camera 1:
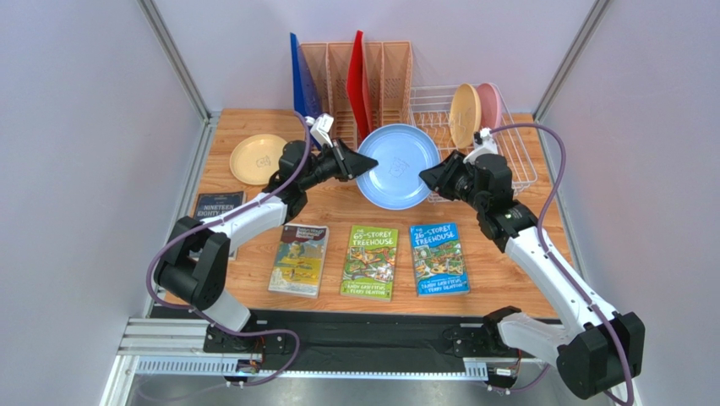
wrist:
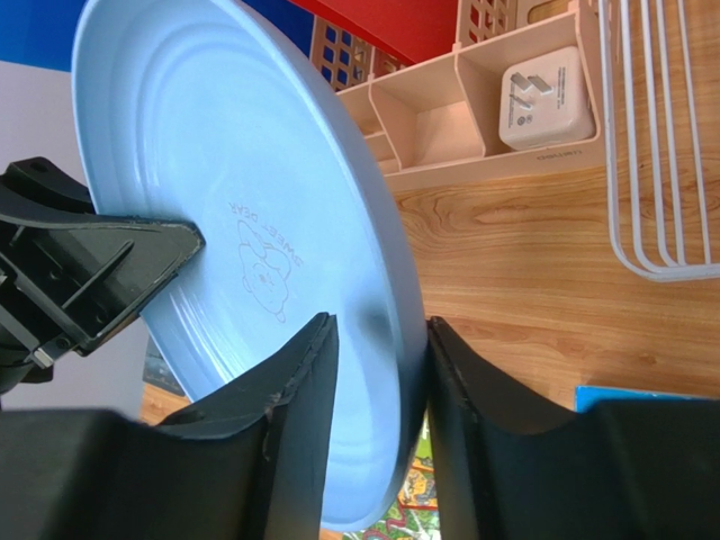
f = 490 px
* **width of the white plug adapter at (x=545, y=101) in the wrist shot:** 5.5 centimeters.
